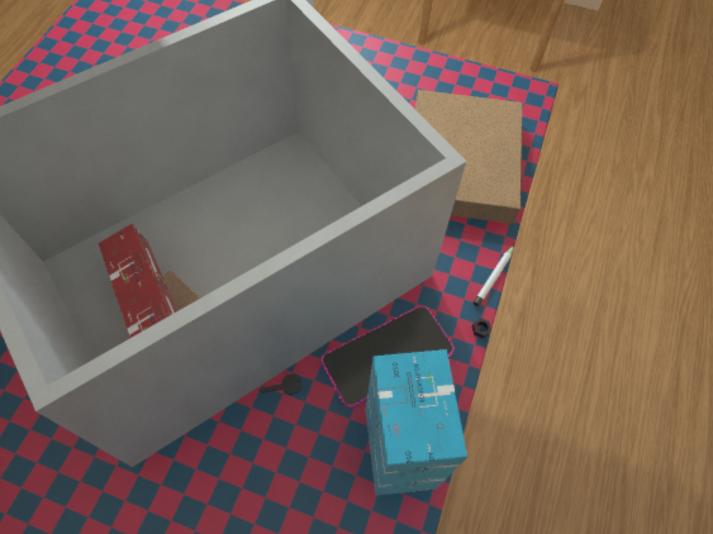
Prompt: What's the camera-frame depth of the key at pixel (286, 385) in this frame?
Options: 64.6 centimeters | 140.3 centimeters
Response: 64.6 centimeters

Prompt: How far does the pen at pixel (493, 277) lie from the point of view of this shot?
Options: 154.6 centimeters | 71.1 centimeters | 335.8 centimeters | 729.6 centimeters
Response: 71.1 centimeters

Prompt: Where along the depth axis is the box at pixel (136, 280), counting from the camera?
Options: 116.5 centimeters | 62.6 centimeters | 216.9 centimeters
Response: 62.6 centimeters

